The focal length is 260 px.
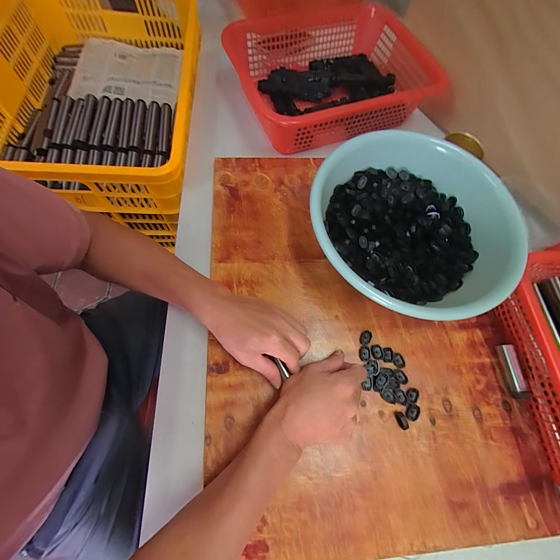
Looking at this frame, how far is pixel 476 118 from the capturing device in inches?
21.82

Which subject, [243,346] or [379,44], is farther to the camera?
[379,44]

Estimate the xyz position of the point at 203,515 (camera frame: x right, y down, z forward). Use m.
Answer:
(-0.075, 0.229, 0.250)

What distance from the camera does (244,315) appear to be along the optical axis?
1.048 feet

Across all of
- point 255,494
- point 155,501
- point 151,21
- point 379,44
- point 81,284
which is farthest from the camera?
point 81,284

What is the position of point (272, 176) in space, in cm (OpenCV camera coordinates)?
(-1.5, -19.7, 48.7)

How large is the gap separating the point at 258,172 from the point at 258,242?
0.494ft

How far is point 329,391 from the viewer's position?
29.9 cm

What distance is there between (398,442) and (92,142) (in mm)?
817

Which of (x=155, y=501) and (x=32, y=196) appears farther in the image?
(x=155, y=501)

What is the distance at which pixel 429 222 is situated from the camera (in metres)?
0.42

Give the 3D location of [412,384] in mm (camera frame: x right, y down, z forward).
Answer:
(191, 150, 370)

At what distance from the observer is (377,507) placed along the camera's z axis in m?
0.32

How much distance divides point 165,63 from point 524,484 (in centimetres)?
110.8

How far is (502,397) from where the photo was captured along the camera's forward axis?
374 mm

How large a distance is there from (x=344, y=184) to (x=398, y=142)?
0.334 feet

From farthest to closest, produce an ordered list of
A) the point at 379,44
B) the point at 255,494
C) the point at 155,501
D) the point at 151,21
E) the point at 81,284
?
the point at 81,284
the point at 151,21
the point at 379,44
the point at 155,501
the point at 255,494

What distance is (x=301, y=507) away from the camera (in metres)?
0.31

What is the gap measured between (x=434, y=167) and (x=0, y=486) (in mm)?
639

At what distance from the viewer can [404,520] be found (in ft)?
1.03

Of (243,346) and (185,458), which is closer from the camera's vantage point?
(243,346)

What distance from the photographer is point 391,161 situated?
0.44 metres

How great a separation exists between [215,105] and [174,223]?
0.938 ft
